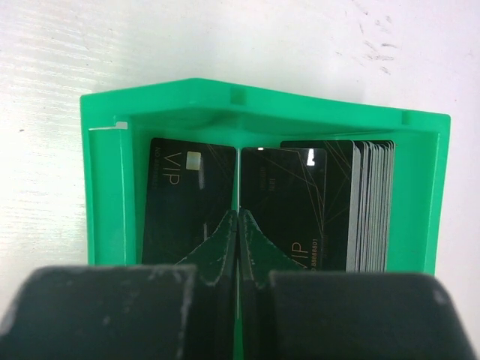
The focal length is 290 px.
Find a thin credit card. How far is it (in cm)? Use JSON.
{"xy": [282, 190], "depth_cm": 18.3}
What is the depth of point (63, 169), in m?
0.16
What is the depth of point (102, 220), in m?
0.13
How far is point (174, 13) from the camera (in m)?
0.17
